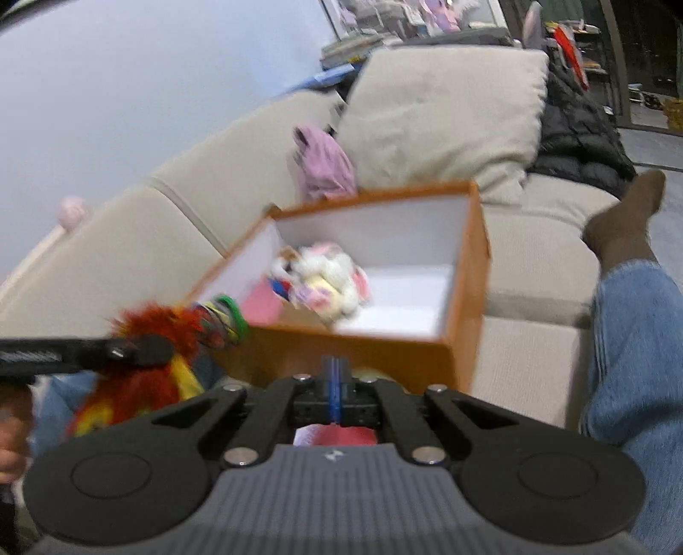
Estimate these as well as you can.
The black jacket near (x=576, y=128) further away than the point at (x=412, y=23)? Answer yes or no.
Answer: No
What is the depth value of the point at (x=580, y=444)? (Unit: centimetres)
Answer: Approximately 5.2cm
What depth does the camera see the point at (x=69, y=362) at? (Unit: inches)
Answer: Approximately 4.6in
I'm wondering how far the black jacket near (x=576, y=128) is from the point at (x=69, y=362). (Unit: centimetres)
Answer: Approximately 73.6cm
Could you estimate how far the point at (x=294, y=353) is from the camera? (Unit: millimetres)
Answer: Approximately 252mm
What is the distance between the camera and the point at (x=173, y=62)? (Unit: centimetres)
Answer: Approximately 58.8cm
